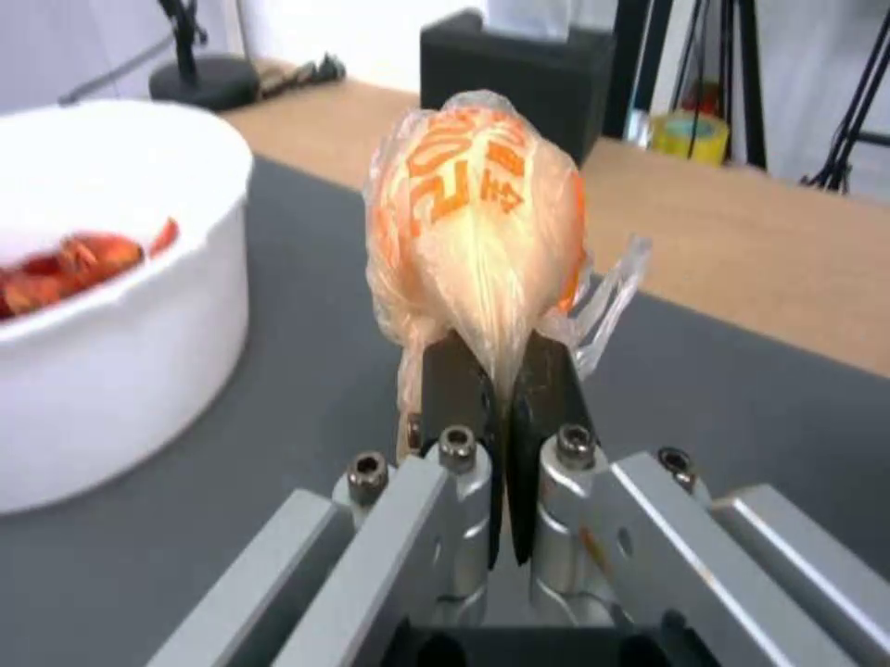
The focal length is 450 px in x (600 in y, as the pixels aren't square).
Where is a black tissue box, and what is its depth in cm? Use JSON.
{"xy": [514, 80], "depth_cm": 48.6}
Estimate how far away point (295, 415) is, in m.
0.255
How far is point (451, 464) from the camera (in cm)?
8.7
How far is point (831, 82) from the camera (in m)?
2.157
